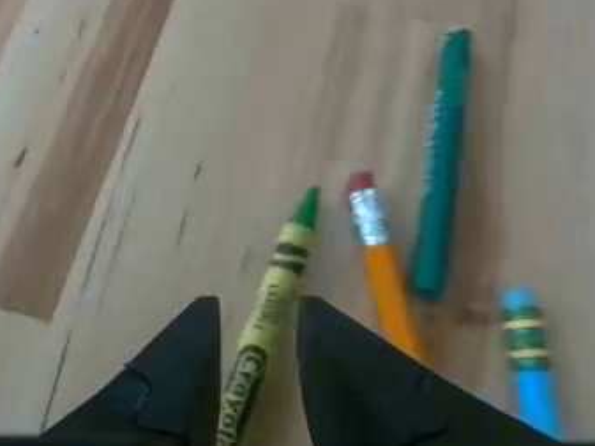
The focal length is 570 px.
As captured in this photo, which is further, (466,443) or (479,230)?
(479,230)

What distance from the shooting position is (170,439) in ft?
0.187

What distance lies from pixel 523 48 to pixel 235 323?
0.114 meters

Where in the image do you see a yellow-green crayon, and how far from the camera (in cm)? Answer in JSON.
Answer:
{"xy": [288, 251], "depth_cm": 14.5}

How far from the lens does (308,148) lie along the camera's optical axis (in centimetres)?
15.9

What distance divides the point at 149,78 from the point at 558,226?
4.62 inches

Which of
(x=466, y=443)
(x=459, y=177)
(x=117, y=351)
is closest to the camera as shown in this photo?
(x=466, y=443)

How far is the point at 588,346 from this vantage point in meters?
0.148

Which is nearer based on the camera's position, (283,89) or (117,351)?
(117,351)

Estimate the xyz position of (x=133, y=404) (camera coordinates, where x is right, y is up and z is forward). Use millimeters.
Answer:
(-19, -21, 63)

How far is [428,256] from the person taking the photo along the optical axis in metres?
0.146

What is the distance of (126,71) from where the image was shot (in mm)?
162

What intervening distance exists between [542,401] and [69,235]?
12.1 cm

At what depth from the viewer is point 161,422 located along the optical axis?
60mm

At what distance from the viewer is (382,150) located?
16.0cm

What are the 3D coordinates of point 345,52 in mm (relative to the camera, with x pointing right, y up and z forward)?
(13, 50, 170)

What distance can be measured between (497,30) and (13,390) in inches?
6.51

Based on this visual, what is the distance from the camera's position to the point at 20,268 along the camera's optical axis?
0.141 metres
